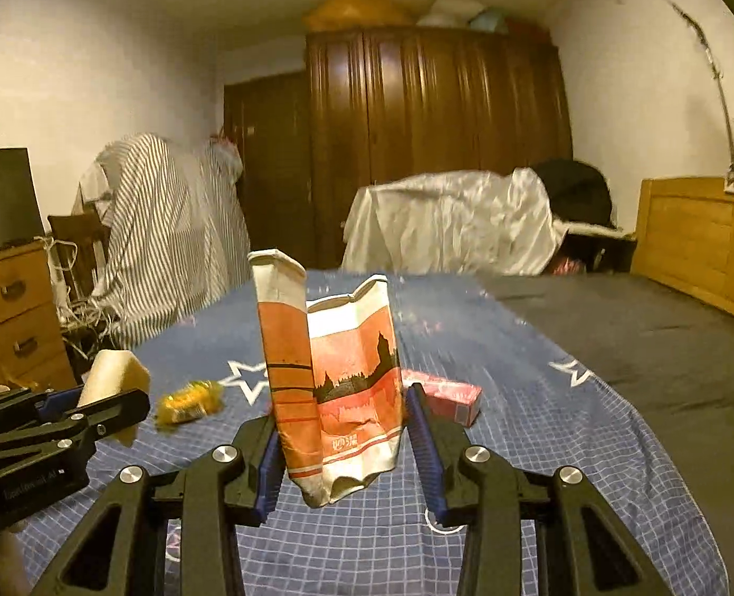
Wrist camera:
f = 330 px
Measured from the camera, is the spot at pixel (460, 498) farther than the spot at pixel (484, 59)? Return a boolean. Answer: false
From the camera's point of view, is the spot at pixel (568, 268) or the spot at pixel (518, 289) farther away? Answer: the spot at pixel (568, 268)
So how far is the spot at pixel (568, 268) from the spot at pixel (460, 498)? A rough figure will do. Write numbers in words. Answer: one hundred sixty centimetres
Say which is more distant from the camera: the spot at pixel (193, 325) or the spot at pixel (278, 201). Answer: the spot at pixel (278, 201)
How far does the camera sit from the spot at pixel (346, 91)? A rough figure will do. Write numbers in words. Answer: one hundred eighty-eight centimetres
